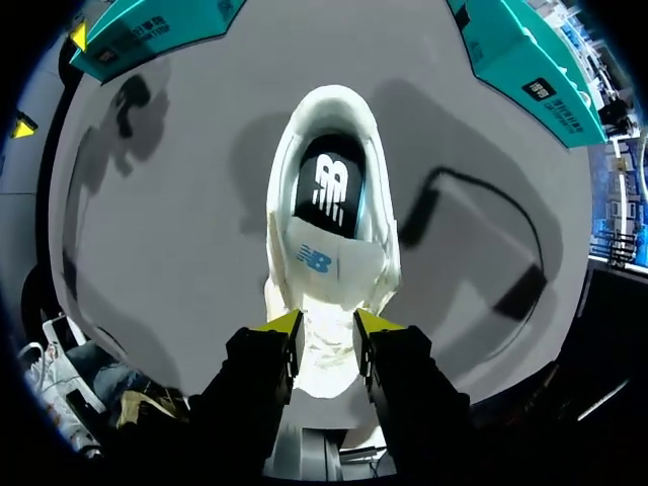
Input: Please tell me whether the spot at pixel [475, 317] or the black insole at [326, 187] is farther from the camera.
Output: Between the spot at pixel [475, 317] and the black insole at [326, 187], the object deeper in the scene is the spot at pixel [475, 317].
Input: Can you tell how far the spot at pixel [422, 222] is from the camera?
Output: The spot at pixel [422, 222] sits 231 mm from the camera.
Input: Estimate the camera's range to the spot at pixel [240, 81].
Output: The distance between the lens and the spot at pixel [240, 81] is 205 mm.
Input: What's the depth of the spot at pixel [480, 155] in this frame?
Output: The estimated depth of the spot at pixel [480, 155] from the camera is 227 mm.
